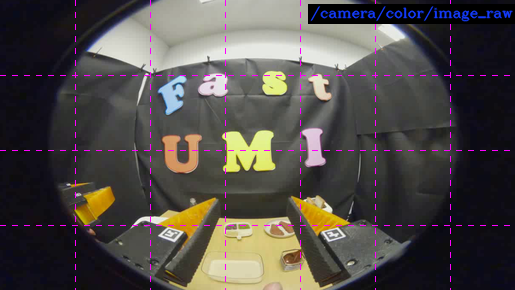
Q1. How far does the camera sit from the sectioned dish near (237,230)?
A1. Approx. 25.5 inches.

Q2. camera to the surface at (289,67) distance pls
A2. Approx. 42.0 inches.

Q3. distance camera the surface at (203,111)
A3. Approx. 36.4 inches.

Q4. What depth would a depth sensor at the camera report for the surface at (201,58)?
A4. Approx. 41.1 inches.

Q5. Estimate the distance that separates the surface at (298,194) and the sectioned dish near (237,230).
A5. Approx. 20.4 inches.

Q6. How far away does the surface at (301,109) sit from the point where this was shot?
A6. Approx. 40.1 inches.

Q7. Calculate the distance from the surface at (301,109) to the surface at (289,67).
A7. Approx. 19.5 inches.

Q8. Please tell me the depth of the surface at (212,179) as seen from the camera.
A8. Approx. 35.2 inches.

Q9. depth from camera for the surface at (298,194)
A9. Approx. 36.3 inches.

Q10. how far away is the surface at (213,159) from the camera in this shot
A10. Approx. 35.9 inches.

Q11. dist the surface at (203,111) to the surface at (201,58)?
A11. Approx. 29.2 inches.

